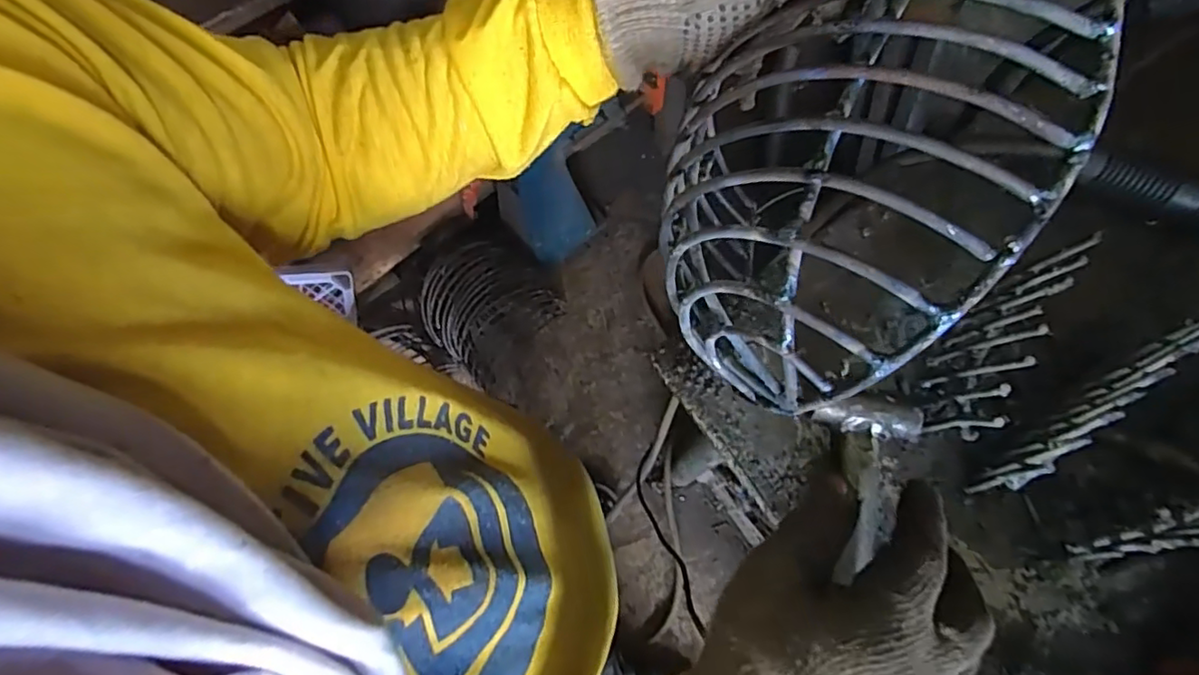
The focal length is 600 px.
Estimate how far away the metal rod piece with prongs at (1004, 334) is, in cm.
40.0
